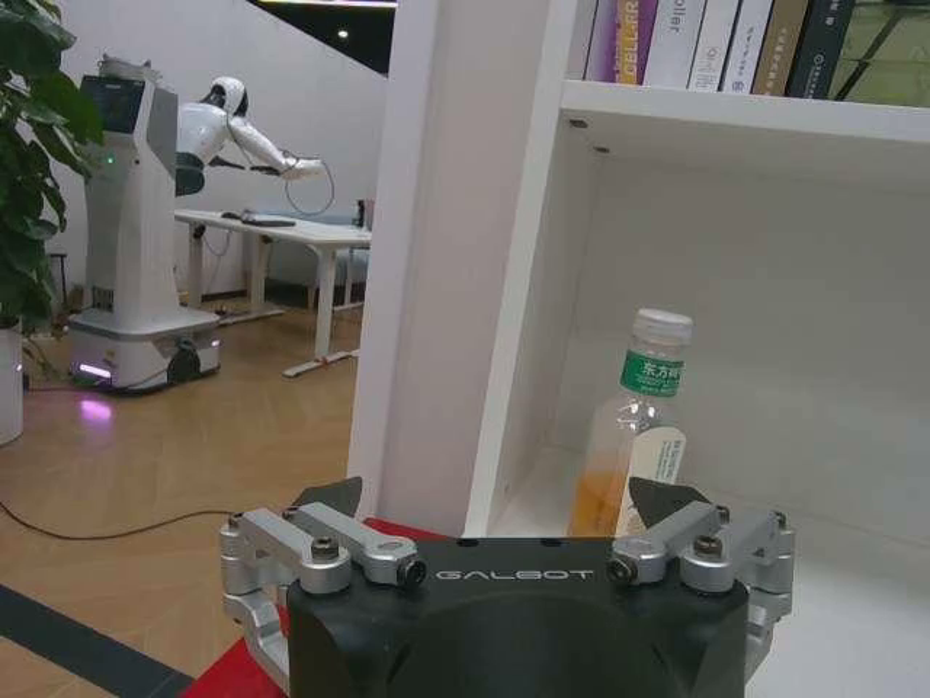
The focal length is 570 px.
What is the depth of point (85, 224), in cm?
329.6
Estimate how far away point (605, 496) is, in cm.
42.4
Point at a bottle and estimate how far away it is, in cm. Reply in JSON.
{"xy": [628, 444], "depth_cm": 40.6}
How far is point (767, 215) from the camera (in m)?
0.556
